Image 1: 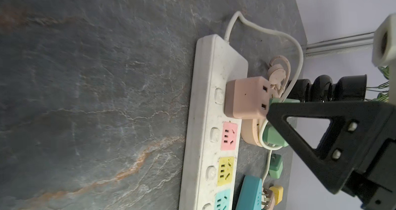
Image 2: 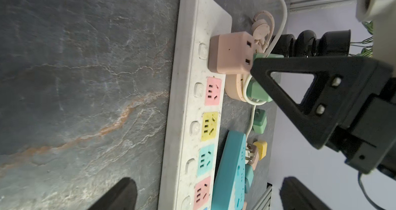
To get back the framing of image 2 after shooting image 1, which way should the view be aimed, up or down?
Down

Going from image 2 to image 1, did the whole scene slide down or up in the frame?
Down

